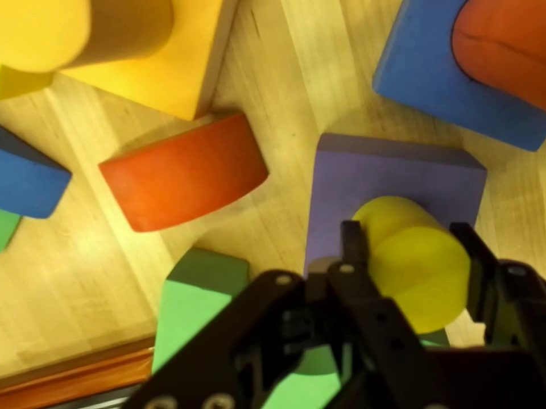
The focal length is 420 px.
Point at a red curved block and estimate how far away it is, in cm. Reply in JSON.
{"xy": [176, 179], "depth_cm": 18.9}
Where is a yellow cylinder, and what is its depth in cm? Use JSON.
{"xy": [419, 263], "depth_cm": 14.3}
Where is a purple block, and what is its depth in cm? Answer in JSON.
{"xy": [368, 168], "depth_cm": 18.7}
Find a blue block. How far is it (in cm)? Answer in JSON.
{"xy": [421, 80], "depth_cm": 17.0}
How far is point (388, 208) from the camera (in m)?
0.169
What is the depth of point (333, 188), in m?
0.192
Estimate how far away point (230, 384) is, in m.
0.083
